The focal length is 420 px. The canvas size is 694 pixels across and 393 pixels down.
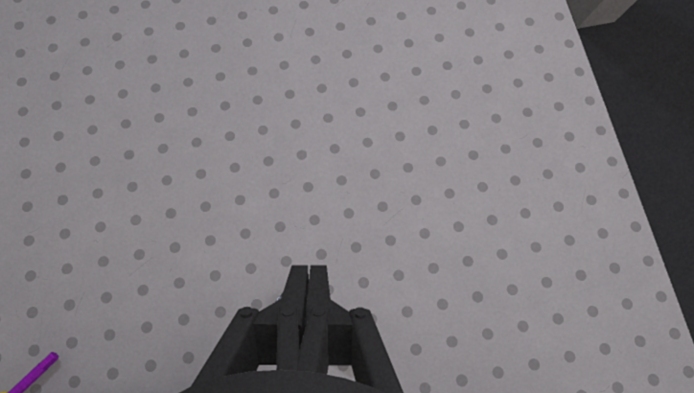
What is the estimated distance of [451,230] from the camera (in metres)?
0.311

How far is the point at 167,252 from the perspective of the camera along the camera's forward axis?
0.974 ft

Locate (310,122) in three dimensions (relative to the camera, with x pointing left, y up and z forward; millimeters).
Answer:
(29, 58, 326)

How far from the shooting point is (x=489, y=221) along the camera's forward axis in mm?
314

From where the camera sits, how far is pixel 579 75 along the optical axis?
34.6 centimetres

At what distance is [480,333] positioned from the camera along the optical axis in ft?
0.965

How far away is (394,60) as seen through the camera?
13.46 inches

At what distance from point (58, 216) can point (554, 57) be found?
1.329 feet

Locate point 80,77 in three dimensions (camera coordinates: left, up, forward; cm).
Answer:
(21.3, 9.5, 32.6)

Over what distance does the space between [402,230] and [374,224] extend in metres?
0.021

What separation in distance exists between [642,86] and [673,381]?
53.97 inches

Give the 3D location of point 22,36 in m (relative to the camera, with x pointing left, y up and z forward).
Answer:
(0.265, 0.130, 0.332)

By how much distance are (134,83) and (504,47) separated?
0.300 m

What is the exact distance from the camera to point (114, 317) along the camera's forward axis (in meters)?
0.285

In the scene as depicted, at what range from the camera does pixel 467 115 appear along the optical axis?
0.333 m

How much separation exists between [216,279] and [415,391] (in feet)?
0.520

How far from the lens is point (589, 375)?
29.1 centimetres
